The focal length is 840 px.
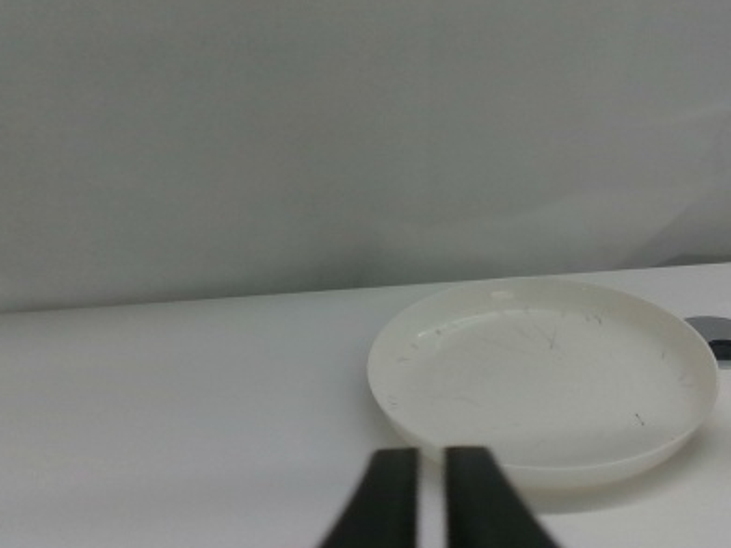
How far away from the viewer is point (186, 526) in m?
0.376

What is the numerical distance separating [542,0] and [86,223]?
1.069 ft

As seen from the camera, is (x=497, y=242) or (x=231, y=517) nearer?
(x=231, y=517)

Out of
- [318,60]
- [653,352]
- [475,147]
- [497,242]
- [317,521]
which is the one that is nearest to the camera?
[317,521]

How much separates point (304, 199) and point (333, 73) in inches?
3.45

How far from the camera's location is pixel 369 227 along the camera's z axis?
1.911ft

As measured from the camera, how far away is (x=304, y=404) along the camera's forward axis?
45.7 centimetres

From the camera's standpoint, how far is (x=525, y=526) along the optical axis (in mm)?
91

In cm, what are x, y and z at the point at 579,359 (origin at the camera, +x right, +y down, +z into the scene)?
(12.0, 4.8, 46.8)

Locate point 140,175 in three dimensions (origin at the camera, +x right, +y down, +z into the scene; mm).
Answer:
(-145, -64, 551)

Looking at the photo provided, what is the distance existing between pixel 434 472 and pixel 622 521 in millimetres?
87

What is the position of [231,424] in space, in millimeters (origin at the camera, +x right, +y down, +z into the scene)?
(-70, 79, 444)

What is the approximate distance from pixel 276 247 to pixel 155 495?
8.90 inches

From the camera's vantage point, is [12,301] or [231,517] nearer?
[231,517]

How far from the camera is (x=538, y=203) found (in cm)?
58.6

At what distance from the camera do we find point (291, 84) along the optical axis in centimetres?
53.0

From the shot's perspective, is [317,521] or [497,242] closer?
[317,521]

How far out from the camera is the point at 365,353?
1.637ft

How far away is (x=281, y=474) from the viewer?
1.324 ft

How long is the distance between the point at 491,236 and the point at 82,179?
277 millimetres

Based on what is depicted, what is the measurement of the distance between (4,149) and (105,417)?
193 mm

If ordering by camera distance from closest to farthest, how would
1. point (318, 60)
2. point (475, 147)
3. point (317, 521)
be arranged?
1. point (317, 521)
2. point (318, 60)
3. point (475, 147)

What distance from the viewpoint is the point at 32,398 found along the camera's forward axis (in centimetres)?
48.2
